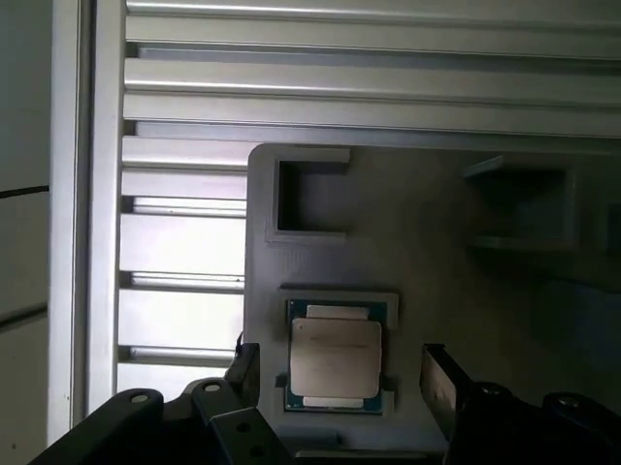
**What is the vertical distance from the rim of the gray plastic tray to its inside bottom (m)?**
0.036 m.

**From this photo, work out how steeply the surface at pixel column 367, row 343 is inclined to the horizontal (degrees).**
1 degree.

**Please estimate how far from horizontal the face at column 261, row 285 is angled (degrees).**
3 degrees.

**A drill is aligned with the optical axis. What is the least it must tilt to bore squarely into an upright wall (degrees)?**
88 degrees.

